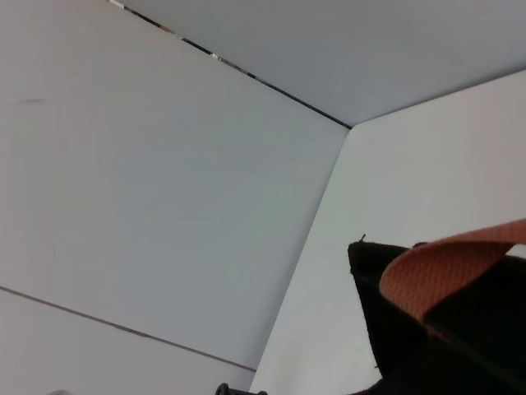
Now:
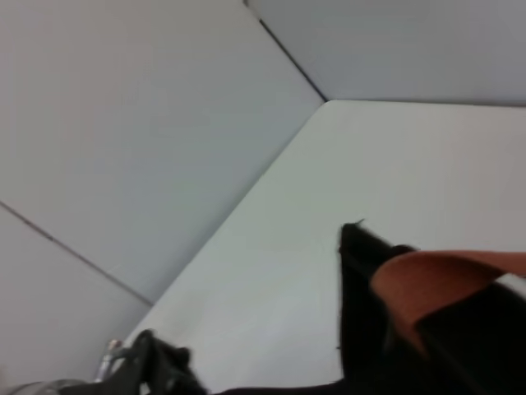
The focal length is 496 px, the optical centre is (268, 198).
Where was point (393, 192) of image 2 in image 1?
[432, 193]
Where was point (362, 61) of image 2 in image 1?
[365, 82]
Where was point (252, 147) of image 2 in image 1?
[297, 194]
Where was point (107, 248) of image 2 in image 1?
[197, 330]
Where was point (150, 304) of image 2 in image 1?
[254, 370]
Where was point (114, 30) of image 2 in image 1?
[143, 138]
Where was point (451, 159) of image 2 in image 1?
[475, 142]
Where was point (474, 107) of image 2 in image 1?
[482, 86]
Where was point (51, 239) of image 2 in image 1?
[146, 337]
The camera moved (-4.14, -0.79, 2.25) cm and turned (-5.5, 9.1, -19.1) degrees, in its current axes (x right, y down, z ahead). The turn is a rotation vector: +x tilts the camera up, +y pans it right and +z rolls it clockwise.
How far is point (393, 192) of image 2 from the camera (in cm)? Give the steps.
Match in image 1: (432, 193)
Lens distortion: small
Without the rotation = (432, 193) rotated by (5.5, -9.1, 19.1) degrees = (350, 186)
Shift in x = 350 - 393 = -43 px
Pixels from centre = 350 - 268 = 82 px
Depth = (focal length * move right - pixels from centre * move ahead) / shift = (496 * (-4.14) - 82 * 2.25) / (-43) = (-2053.44 - 184.5) / (-43) = -2237.94 / (-43) = 52.0 cm
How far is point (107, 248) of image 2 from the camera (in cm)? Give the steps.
Match in image 1: (197, 330)
Lens distortion: small
Without the rotation = (197, 330) rotated by (5.5, -9.1, 19.1) degrees = (84, 241)
Shift in x = 84 - 107 = -23 px
Pixels from centre = 84 - 268 = -184 px
Depth = (focal length * move right - pixels from centre * move ahead) / shift = (496 * (-4.14) - (-184) * 2.25) / (-23) = (-2053.44 - (-414)) / (-23) = -1639.44 / (-23) = 71.3 cm
